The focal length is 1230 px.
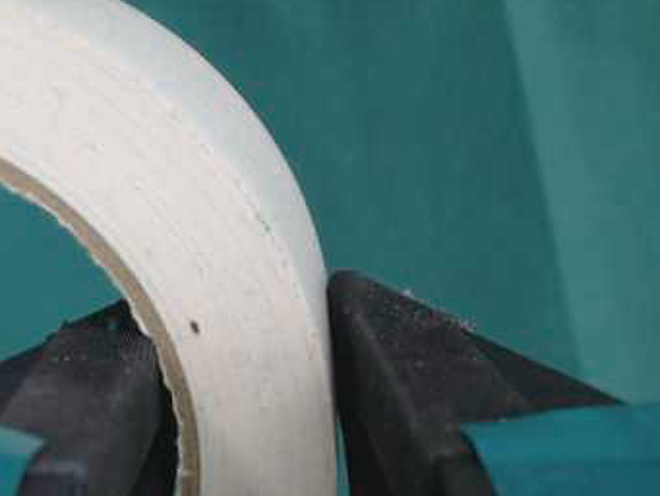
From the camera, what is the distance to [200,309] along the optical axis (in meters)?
0.12

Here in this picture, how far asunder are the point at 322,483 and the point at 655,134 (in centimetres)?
20.3

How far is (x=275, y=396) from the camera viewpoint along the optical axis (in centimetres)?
12.7

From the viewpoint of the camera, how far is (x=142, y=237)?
0.12 metres

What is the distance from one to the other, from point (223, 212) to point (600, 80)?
0.20 metres

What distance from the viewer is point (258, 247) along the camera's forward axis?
0.12m

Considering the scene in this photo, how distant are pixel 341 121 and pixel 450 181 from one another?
0.03m

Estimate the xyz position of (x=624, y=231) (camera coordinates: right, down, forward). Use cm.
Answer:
(7.2, -0.4, 30.9)

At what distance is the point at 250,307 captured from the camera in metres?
0.12

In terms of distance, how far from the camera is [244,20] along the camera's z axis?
0.31 m

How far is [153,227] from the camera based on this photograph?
121 millimetres

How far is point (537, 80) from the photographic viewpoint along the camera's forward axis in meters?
0.31

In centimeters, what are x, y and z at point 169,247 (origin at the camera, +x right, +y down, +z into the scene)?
(-1.6, 0.0, 12.2)

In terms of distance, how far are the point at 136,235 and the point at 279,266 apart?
1.5 centimetres

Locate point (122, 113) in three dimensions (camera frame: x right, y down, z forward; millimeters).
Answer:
(-20, -13, 118)

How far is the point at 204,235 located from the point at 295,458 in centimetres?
2.6

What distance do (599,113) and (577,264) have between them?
37 mm

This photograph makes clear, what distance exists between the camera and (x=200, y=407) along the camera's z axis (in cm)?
12.6
